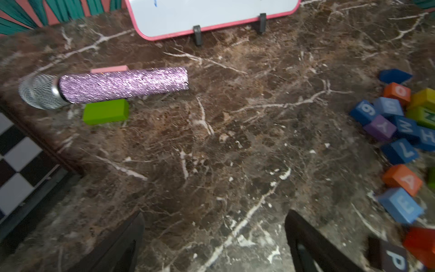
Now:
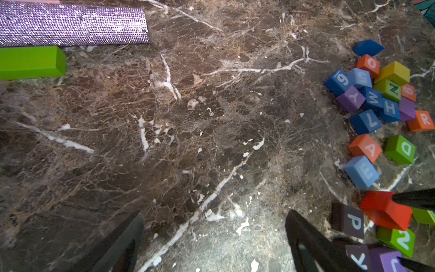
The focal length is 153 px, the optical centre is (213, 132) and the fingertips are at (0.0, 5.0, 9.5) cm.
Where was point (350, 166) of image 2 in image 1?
[386, 198]
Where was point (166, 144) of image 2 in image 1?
[202, 173]
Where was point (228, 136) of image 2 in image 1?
[256, 166]
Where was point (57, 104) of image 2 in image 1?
[122, 141]
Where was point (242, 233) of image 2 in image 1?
[273, 261]
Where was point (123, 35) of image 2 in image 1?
[170, 87]
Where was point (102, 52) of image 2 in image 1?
[153, 99]
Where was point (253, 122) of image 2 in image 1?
[279, 153]
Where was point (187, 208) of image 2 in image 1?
[222, 233]
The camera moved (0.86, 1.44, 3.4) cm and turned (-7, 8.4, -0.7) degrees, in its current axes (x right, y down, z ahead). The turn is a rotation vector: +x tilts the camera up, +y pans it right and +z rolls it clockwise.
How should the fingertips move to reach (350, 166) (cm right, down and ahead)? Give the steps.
Same point in image 1: (386, 198)
Lens distortion: small
With the camera's turn undone = (386, 198) rotated by (7, -8.4, 0.7) degrees = (336, 171)
Parallax in x = 336 - 350 = -14 px
Pixels from centre = 336 - 213 = 123 px
Depth = (focal length * move right - pixels from centre * move ahead) / parallax = (153 * 0.86 - 123 * 3.4) / (-14) = (131.58 - 418.2) / (-14) = -286.62 / (-14) = 20.5 cm
Right of the camera: about 18.5 cm
Down from the camera: about 4.3 cm
Offset = (right, down, depth) - fingertips = (18.5, 4.3, 20.5) - (0.0, 5.0, 9.5) = (18.5, -0.7, 11.0) cm
Would the fingertips close on that exact spot? no
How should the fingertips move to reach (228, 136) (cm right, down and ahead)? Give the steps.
Same point in image 1: (256, 166)
Lens distortion: small, but non-square pixels can throw off triangulation
Depth by eye: about 19.7 cm
Right of the camera = (x - centre x) * depth / focal length = (228 - 213) * 19.7 / 153 = 1.9 cm
Down from the camera = (y - centre y) * depth / focal length = (136 - 132) * 19.7 / 153 = 0.5 cm
Offset = (right, down, depth) - fingertips = (1.9, 0.5, 19.7) - (0.0, 5.0, 9.5) = (1.9, -4.5, 10.2) cm
Would the fingertips close on that exact spot? no
